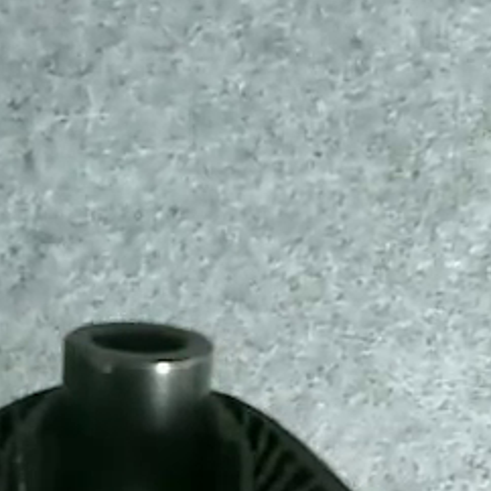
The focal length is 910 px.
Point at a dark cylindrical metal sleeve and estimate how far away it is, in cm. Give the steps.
Position in the image: (132, 406)
Endpoints: (59, 471), (196, 485)
Apparent span = √((196 − 59)² + (485 − 471)²) = 138 px
Real span ≈ 1.8 cm
Depth = focal length × real span ÷ apparent span = 910 × 1.8 ÷ 138 = 11.9 cm
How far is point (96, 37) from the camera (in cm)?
21.2
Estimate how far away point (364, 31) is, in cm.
22.6
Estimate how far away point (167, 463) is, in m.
0.118
